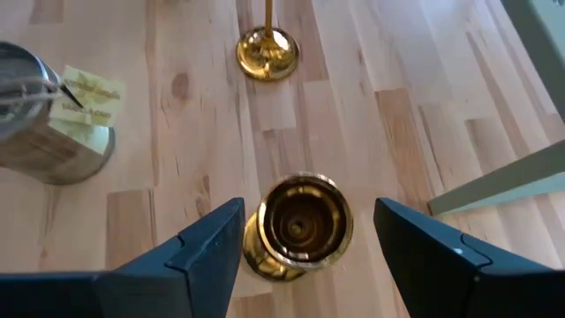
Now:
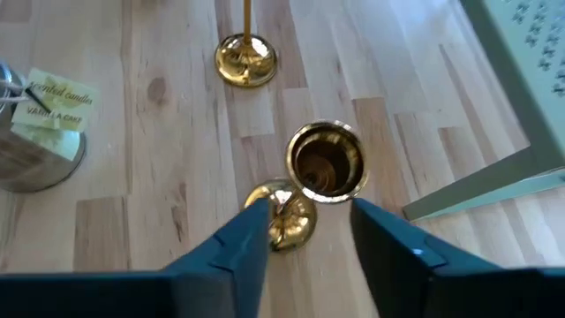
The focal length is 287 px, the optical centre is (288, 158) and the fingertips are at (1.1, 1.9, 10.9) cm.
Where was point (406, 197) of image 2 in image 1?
[431, 191]
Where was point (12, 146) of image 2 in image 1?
[50, 140]
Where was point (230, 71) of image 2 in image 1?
[252, 64]
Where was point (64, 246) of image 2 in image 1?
[97, 235]
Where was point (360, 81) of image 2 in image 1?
[383, 73]
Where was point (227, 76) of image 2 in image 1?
[248, 70]
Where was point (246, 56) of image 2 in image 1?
[267, 49]
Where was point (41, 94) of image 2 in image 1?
[75, 90]
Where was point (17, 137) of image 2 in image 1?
[53, 132]
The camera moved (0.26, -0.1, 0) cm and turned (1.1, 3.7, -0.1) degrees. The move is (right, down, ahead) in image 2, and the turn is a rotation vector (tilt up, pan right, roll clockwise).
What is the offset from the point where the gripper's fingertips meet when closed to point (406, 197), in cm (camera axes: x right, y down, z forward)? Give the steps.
Same point in image 1: (431, 191)
Lens distortion: small
With the camera's turn undone = (431, 191) rotated by (-1.1, -3.7, 0.1) degrees = (409, 196)
Shift in x = 409 - 406 = 3 px, too small to triangulate
Depth by eye ≈ 28.2 cm
Right of the camera = (x - centre x) * depth / focal length = (406 - 288) * 28.2 / 287 = 11.6 cm
Down from the camera = (y - centre y) * depth / focal length = (197 - 158) * 28.2 / 287 = 3.8 cm
Offset = (right, down, depth) - fingertips = (11.6, 3.8, 28.2) - (1.1, 1.9, 10.9) = (10.5, 1.9, 17.3) cm
Would the fingertips close on that exact spot? no
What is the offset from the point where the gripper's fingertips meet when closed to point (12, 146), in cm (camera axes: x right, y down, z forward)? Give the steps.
Same point in image 1: (50, 140)
Lens distortion: small
With the camera's turn undone = (50, 140) rotated by (-1.1, -3.7, 0.1) degrees = (17, 144)
Shift in x = 17 - 12 = 5 px, too small to triangulate
Depth by eye ≈ 18.2 cm
Right of the camera ≈ -17.8 cm
Down from the camera ≈ -0.8 cm
Offset = (right, down, depth) - fingertips = (-17.8, -0.8, 18.2) - (1.1, 1.9, 10.9) = (-18.9, -2.7, 7.3) cm
Would the fingertips close on that exact spot? no
